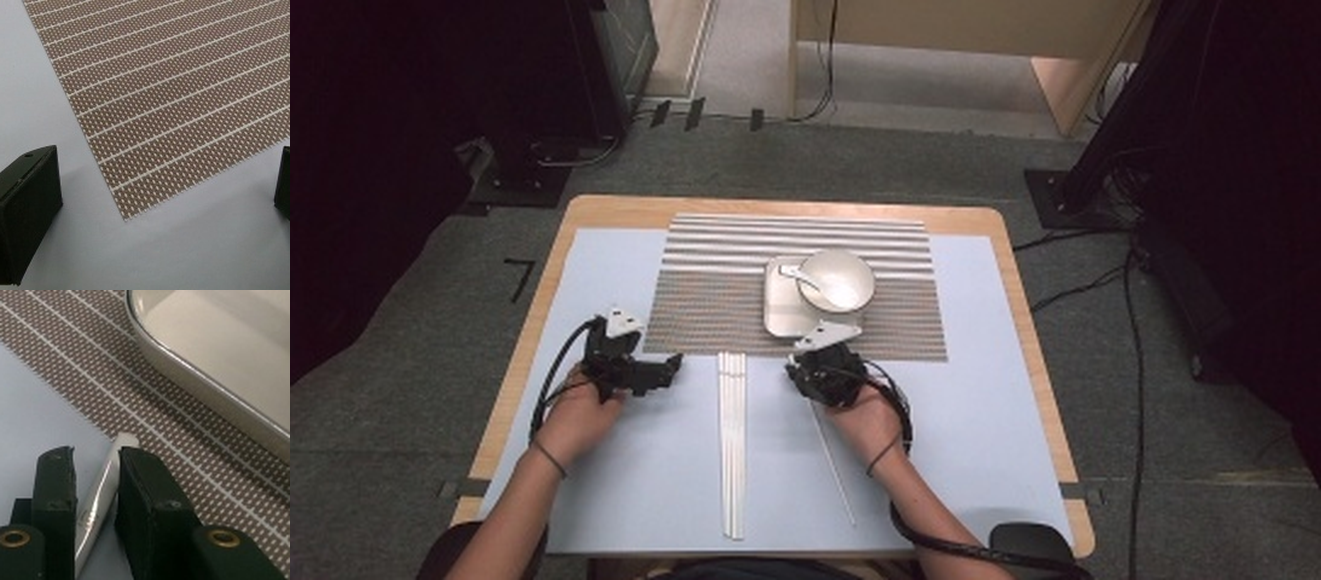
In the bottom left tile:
Q1. which one closer to camera, the spot at pixel (237, 509) or the metal tray seen at (254, 360)?
A1. the spot at pixel (237, 509)

Q2. Please identify which of the brown striped placemat seen at (183, 412) and the spot at pixel (63, 558) is nearest the camera.
A2. the spot at pixel (63, 558)

Q3. Next: depth of the spot at pixel (32, 310) minus depth of the spot at pixel (94, 440).
A3. 23 mm

Q4. How far back from the lens is the spot at pixel (145, 348)?
A4. 132 mm

